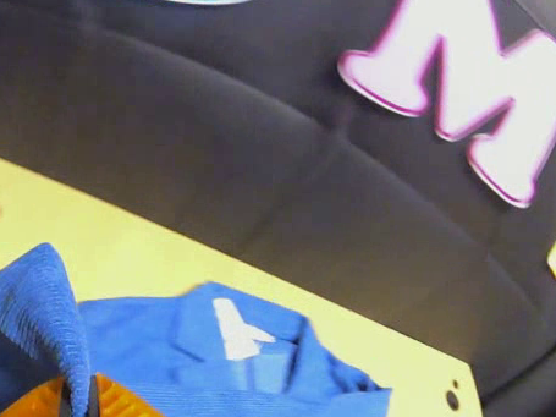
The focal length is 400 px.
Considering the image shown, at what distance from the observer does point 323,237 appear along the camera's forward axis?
48.9 cm

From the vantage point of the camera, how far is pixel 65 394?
0.333 feet

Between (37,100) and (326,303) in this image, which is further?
(326,303)

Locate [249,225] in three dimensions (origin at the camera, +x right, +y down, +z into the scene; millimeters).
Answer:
(-35, 24, 487)

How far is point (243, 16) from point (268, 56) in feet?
0.187

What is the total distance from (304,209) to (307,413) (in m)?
0.249

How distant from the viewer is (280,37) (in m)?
0.396

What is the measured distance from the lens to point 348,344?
523 mm

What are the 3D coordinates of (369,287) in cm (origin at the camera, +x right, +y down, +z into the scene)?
(14.3, 12.0, 55.7)

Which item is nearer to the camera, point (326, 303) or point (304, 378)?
point (304, 378)

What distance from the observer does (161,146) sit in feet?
1.521

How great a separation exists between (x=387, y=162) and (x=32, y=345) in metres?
0.388

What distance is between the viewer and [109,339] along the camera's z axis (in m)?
0.282

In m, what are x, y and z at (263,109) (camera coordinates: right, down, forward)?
(-0.009, -0.123, 0.432)

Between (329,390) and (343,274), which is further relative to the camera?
(343,274)

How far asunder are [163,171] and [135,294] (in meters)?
0.190

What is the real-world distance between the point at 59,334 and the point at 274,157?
13.96 inches

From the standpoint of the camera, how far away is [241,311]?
41.7cm

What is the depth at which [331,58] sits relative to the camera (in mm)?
391

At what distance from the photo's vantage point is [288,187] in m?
0.454

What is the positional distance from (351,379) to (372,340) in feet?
0.497
